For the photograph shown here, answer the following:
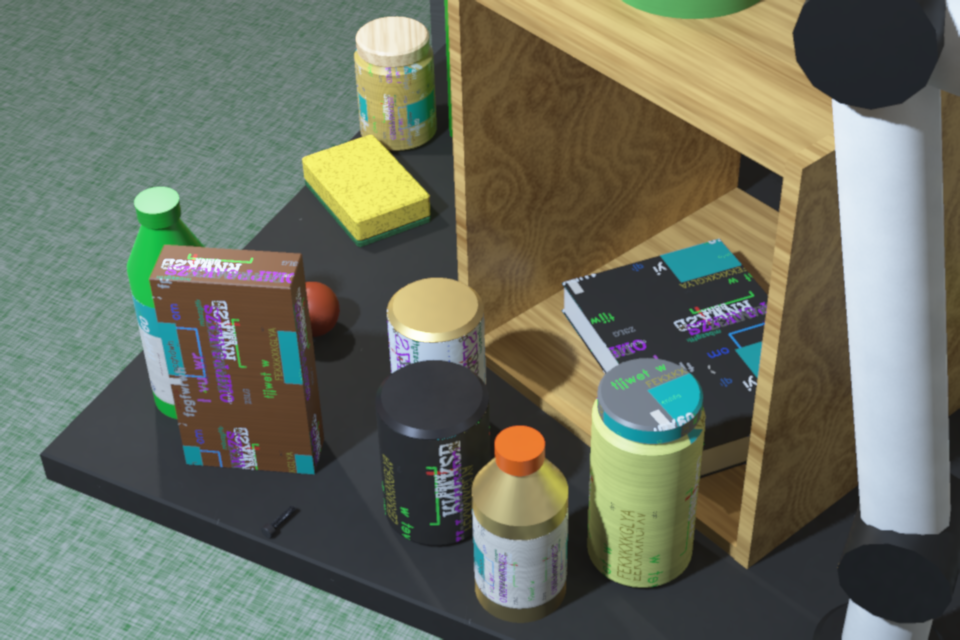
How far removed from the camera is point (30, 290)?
2.577 meters

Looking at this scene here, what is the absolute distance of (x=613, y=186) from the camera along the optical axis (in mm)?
1239

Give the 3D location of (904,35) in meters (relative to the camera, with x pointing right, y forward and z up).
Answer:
(0.179, 0.670, 0.120)

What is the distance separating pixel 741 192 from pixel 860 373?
559mm

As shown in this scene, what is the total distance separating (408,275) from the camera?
51.11 inches

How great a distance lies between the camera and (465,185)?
111.9 centimetres

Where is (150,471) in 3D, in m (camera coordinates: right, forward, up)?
(-0.236, 1.138, -0.108)

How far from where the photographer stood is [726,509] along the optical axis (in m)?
1.084

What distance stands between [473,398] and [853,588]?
0.273 meters

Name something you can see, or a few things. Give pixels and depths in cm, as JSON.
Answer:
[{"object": "can", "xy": [432, 448], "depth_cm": 101.3}, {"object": "sponge", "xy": [366, 190], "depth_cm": 133.9}]

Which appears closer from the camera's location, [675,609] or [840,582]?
[840,582]

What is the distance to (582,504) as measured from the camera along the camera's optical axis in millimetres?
1105

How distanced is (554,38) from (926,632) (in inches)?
16.34

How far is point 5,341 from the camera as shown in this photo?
248.4 centimetres

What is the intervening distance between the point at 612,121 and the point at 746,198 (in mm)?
203

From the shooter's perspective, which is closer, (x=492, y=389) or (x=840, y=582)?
(x=840, y=582)

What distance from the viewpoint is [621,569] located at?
1035 mm

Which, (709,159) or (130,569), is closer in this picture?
(709,159)
